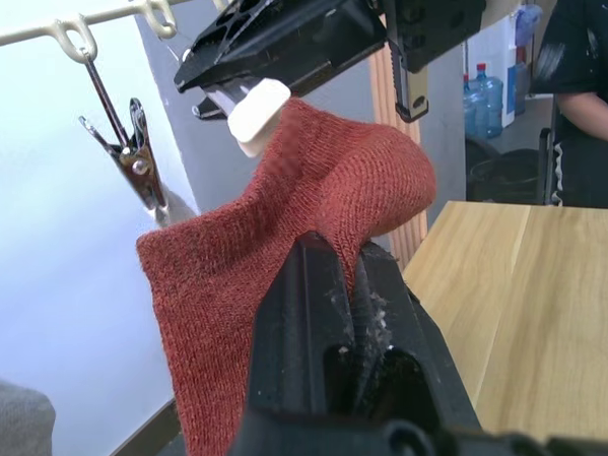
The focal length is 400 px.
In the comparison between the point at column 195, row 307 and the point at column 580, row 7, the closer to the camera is the point at column 195, row 307.
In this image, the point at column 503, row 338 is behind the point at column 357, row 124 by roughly 201 millimeters.
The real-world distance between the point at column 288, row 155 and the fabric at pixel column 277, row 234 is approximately 21 millimeters.
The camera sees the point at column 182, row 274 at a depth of 91 millimeters.
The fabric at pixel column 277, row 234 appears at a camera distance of 104 millimeters.
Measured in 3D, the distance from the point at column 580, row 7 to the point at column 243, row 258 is 1038 millimeters.
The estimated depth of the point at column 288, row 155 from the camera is 106 millimeters.
